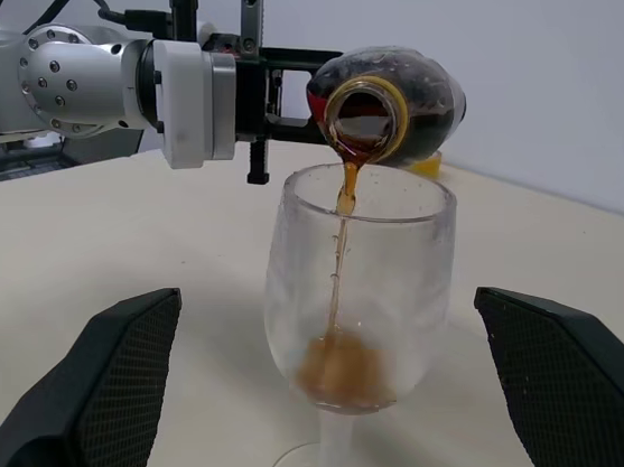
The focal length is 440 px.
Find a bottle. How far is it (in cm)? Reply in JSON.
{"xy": [387, 105], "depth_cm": 16.1}
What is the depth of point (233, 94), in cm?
20.5
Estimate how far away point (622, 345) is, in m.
0.069
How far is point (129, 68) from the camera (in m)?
0.230
